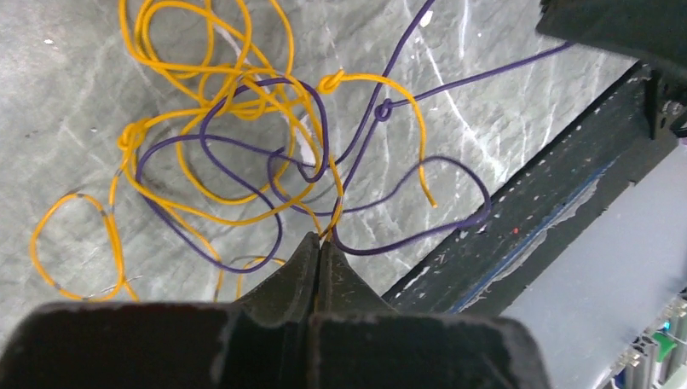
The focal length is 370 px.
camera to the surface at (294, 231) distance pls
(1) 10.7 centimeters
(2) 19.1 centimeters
(2)
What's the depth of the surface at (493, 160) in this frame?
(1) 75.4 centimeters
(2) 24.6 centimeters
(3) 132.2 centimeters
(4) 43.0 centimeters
(2)
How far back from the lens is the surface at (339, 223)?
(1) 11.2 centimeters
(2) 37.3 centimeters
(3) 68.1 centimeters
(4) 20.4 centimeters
(4)
